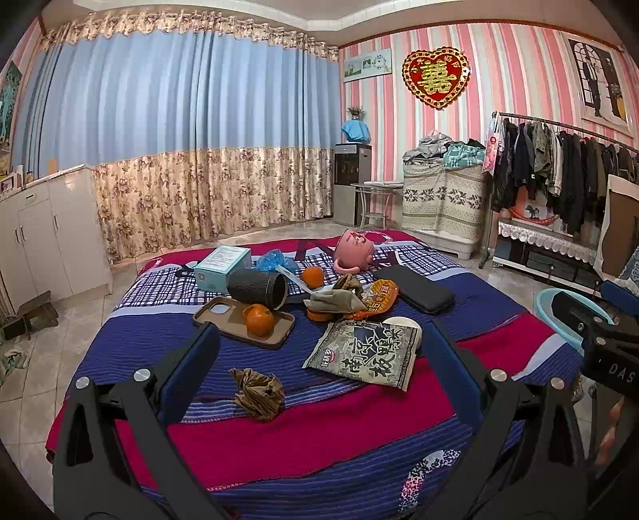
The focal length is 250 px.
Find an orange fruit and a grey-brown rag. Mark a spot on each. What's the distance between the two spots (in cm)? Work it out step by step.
Orange fruit: pixel (260, 320), depth ≈ 31.5 cm
Grey-brown rag: pixel (260, 394), depth ≈ 18.8 cm
Offset in the image plane ≈ 4.4 cm
Depth offset = 31.5 − 18.8 = 12.7 cm
Straight-line distance = √(offset in the image plane² + depth offset²) = √(4.4² + 12.7²) = 13.4 cm
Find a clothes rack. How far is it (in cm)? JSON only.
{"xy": [495, 114], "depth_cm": 146.9}
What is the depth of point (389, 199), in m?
2.730
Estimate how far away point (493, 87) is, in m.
1.551
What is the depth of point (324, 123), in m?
2.881
